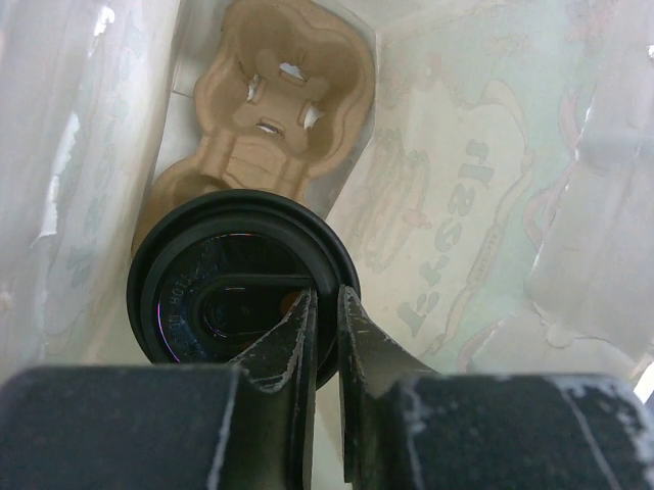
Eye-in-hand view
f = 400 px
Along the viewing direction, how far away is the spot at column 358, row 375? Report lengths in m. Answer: About 0.075 m.
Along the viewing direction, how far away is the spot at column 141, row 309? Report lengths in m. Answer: About 0.145 m.
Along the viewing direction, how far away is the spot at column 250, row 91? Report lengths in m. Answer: About 0.270 m.
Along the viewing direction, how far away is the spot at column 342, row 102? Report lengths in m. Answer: About 0.249 m.
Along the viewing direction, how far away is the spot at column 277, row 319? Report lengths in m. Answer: About 0.152 m.
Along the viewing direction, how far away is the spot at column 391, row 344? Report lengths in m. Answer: About 0.093 m.
